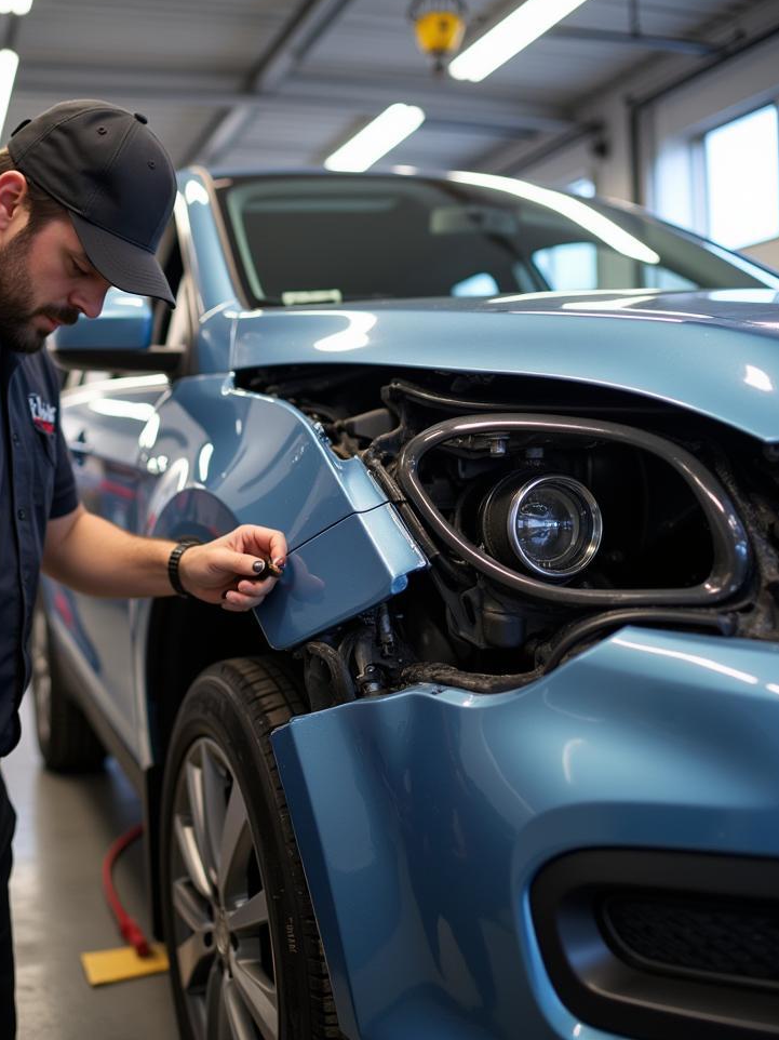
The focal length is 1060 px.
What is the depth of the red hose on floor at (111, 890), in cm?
251.6
